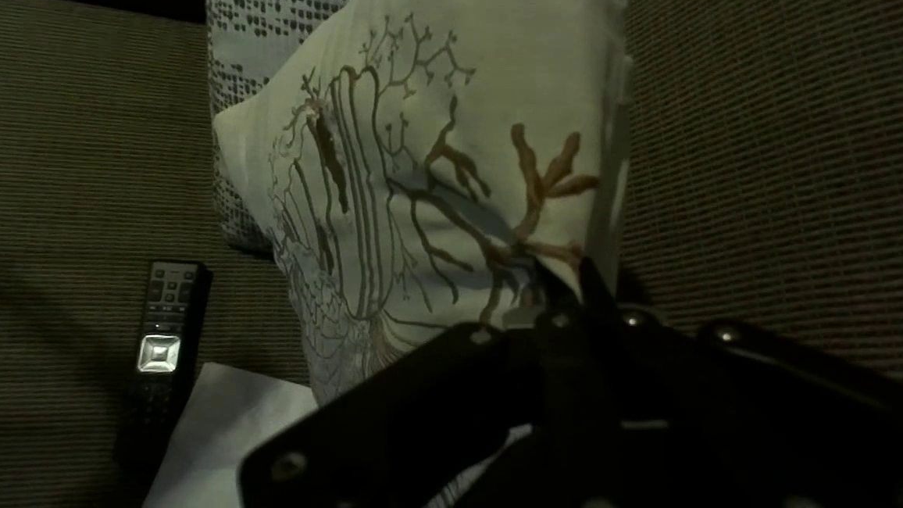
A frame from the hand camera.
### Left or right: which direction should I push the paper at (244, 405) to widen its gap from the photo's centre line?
left

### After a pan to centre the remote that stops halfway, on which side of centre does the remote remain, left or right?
left

